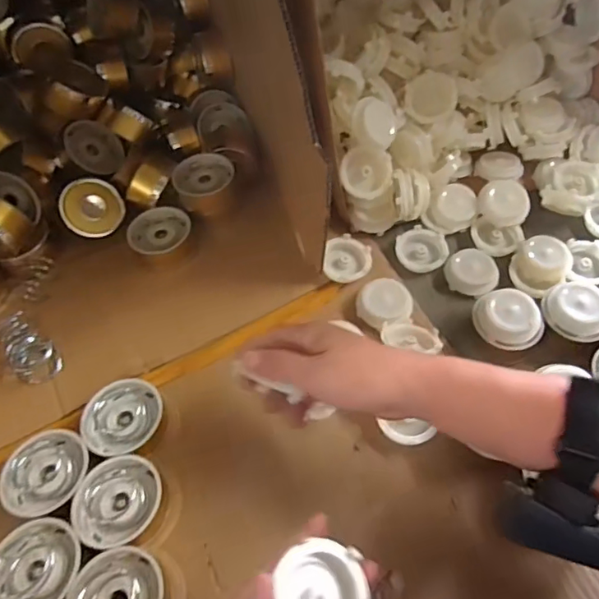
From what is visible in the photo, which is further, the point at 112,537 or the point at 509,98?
the point at 509,98

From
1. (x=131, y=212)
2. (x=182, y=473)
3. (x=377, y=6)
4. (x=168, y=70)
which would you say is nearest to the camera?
(x=182, y=473)

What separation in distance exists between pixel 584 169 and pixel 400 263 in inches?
9.63

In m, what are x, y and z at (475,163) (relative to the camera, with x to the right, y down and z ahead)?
(0.218, -0.168, 0.616)

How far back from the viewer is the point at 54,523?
1.438 ft

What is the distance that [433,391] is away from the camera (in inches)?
12.95

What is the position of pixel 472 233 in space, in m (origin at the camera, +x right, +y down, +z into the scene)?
(0.197, -0.075, 0.575)

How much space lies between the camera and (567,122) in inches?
22.57

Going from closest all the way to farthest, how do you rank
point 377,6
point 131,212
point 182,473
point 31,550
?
point 31,550 < point 182,473 < point 377,6 < point 131,212

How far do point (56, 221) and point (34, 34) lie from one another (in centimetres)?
23.4

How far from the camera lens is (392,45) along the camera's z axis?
54.1 centimetres

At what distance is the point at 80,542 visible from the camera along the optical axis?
420 millimetres

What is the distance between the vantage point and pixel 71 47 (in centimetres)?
63.5

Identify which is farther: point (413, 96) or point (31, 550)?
point (413, 96)

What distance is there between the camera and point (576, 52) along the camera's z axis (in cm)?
57.2

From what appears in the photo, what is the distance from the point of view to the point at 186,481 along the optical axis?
1.545 feet

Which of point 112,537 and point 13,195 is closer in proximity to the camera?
point 112,537

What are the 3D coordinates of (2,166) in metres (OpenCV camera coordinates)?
(-0.314, -0.143, 0.576)

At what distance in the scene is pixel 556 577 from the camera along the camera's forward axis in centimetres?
40.0

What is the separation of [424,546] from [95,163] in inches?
20.32

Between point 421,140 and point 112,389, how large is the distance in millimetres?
402

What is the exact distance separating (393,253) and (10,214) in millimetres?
397

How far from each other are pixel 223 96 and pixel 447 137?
11.44 inches
